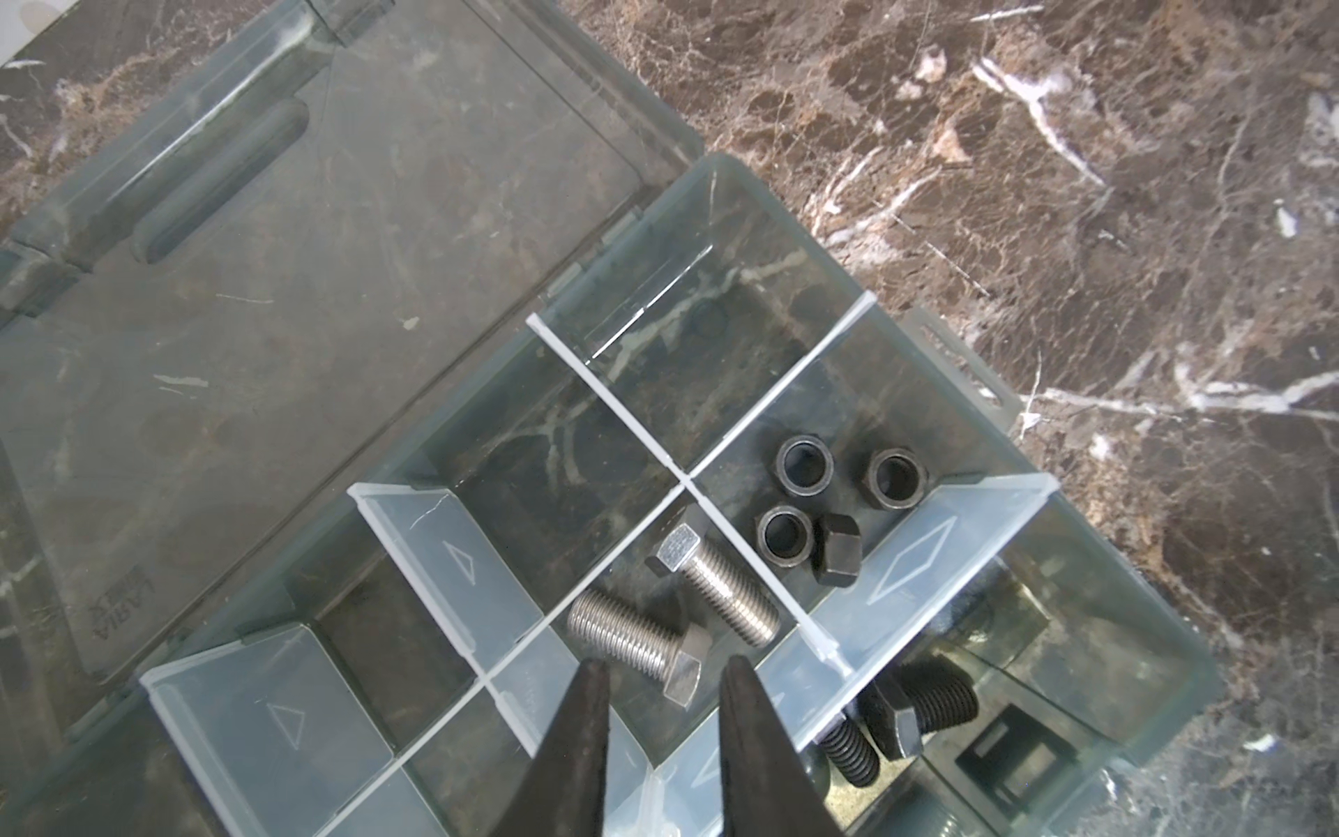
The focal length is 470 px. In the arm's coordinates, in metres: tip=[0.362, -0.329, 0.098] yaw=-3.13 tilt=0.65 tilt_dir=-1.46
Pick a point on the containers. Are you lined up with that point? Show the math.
Containers: pixel (860, 303)
Where the gripper would land, going straight down: (678, 603)
Error right in the image ≈ 0.055 m
Error up in the image ≈ 0.085 m
Image right, in the arm's axes = (cos(yaw), sin(yaw)) = (cos(-3.13), sin(-3.13)) = (-1.000, -0.012)
Image up, in the arm's axes = (-sin(yaw), cos(yaw)) = (0.012, -1.000)
Move = error right · image right + error up · image up = 0.055 · (-1.000, -0.012) + 0.085 · (0.012, -1.000) = (-0.054, -0.086) m
Goal = tip + move = (0.362, -0.329) + (-0.054, -0.086) = (0.308, -0.415) m
Length of the move = √((-0.054)² + (-0.086)²) = 0.102 m
Lined up (within 0.02 m)? 0.102 ≥ 0.02, so no
